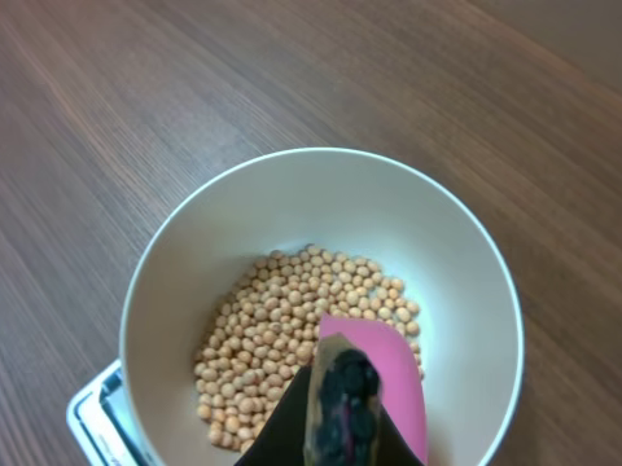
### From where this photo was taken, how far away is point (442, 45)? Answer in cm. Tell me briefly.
About 38.6 cm.

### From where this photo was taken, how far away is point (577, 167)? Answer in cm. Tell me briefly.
About 32.3 cm.

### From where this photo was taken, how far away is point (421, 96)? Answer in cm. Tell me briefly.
About 36.0 cm.

